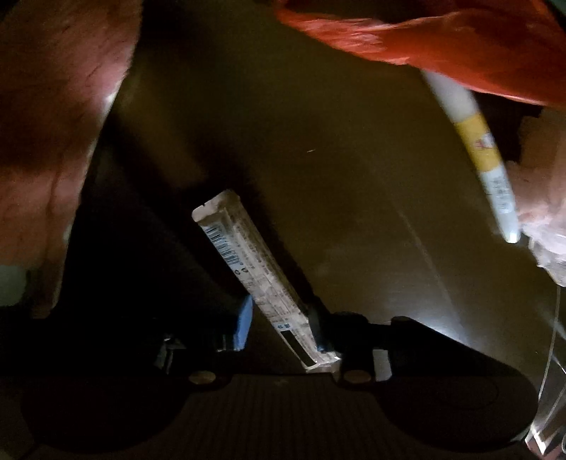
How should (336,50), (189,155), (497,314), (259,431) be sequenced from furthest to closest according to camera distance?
(497,314) > (189,155) > (336,50) > (259,431)

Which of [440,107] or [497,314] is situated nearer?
[440,107]

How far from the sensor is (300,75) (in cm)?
10.2

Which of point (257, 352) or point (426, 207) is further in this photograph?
point (257, 352)

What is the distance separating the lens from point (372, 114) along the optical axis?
10.8 cm

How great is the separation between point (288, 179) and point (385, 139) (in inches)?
1.97

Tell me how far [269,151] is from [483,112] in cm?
11.9

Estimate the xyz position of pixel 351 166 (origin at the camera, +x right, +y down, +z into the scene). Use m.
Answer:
(0.033, -0.032, 0.118)

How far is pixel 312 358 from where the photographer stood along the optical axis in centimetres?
13.5

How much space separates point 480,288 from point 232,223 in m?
0.171

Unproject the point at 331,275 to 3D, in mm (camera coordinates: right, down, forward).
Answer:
(28, 22, 141)

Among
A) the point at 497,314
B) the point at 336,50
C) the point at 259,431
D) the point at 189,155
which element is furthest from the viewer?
the point at 497,314

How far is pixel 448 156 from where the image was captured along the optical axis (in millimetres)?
113

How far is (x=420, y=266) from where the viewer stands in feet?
0.456

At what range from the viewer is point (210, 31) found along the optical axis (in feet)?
0.306

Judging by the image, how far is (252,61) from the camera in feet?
0.326

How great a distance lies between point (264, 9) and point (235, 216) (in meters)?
0.097

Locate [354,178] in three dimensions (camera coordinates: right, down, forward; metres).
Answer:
(0.035, -0.026, 0.120)

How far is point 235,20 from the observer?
0.091 metres

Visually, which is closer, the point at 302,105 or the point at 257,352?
the point at 302,105

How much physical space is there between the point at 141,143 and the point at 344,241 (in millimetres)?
114

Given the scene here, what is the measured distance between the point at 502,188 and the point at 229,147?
152 millimetres

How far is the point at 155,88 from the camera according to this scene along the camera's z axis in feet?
0.340
